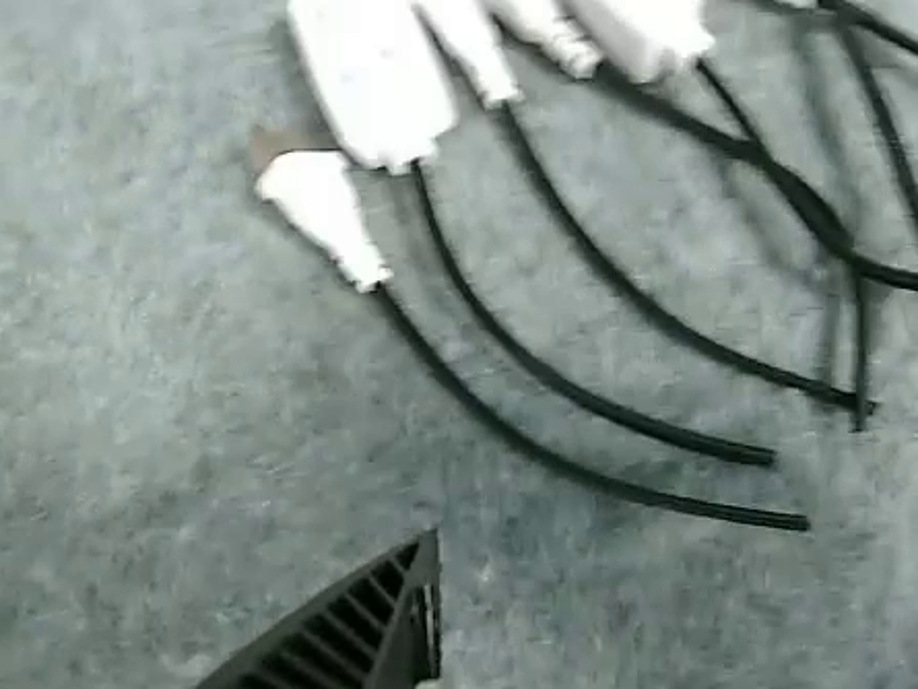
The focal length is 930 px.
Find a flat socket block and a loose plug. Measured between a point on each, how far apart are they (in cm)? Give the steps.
Flat socket block: at (370, 60), depth ~ 23.8 cm
Loose plug: at (326, 203), depth ~ 24.0 cm
Difference in the image plane ~ 3.7 cm
Depth difference = 24.0 - 23.8 = 0.2 cm
Distance = sqrt(difference in the image plane**2 + depth difference**2) = sqrt(3.7**2 + 0.2**2) = 3.7 cm
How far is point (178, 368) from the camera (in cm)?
25.5
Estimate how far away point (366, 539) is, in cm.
23.6
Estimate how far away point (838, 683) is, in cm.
21.1
